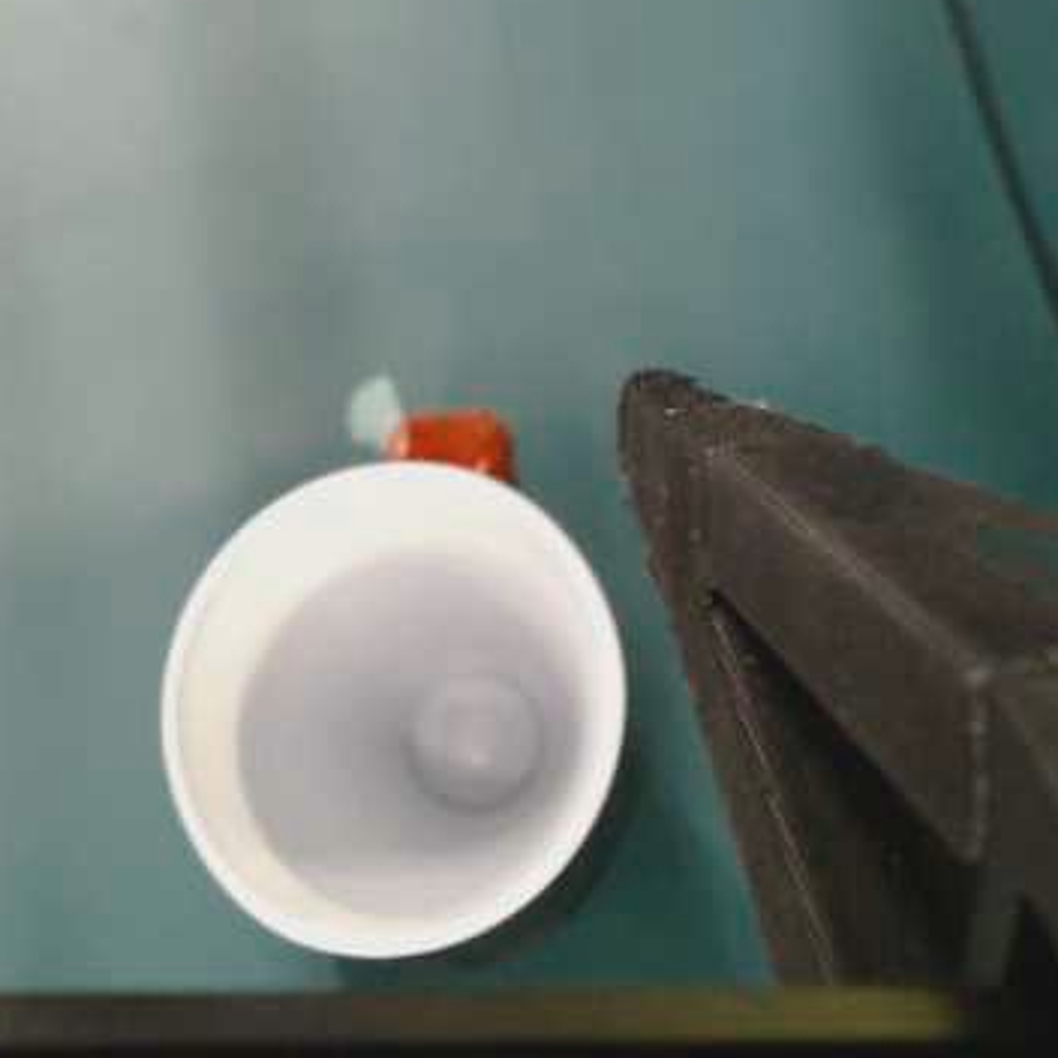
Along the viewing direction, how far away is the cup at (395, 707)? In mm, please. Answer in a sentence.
The cup at (395, 707) sits 387 mm from the camera.
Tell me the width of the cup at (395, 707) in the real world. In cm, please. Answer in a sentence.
The estimated width of the cup at (395, 707) is 7.9 cm.
